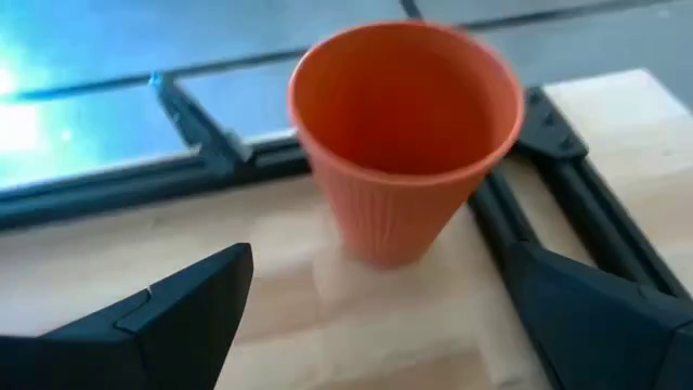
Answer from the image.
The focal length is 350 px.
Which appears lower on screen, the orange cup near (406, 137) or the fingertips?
The fingertips are lower in the picture.
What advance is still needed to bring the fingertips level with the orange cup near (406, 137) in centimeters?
Along where the gripper points, the separation between its tips and the orange cup near (406, 137) is 8.2 cm.
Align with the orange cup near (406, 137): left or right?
The orange cup near (406, 137) lies to the gripper's right.
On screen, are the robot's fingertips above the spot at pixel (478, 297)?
Yes.
